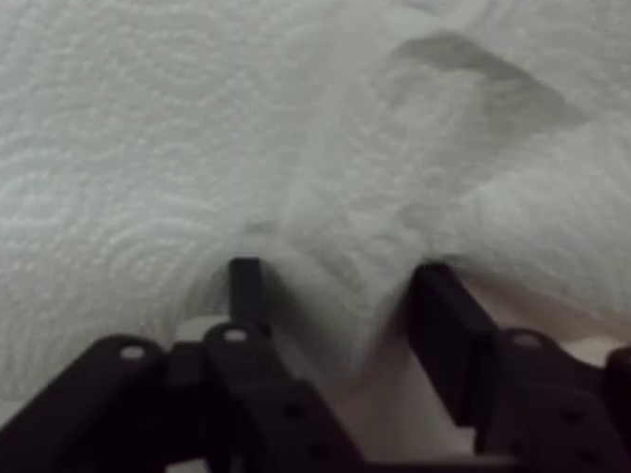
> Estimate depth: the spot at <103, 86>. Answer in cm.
15 cm
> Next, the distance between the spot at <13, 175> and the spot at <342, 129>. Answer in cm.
8 cm
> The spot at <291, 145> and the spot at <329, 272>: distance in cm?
3 cm
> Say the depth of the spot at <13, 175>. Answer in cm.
15 cm
